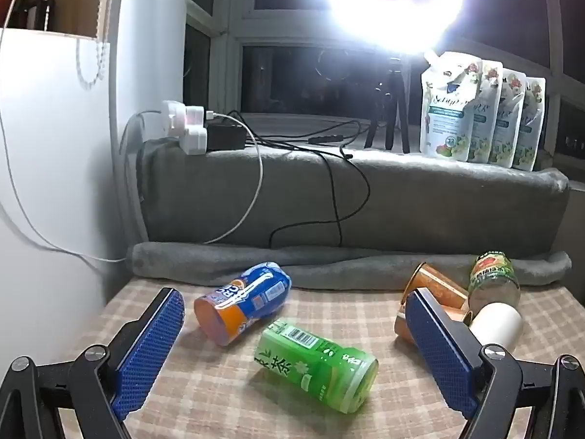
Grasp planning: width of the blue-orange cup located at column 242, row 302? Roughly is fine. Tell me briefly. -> About 56 mm, judging by the image.
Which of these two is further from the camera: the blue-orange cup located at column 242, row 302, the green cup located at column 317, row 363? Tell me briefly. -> The blue-orange cup.
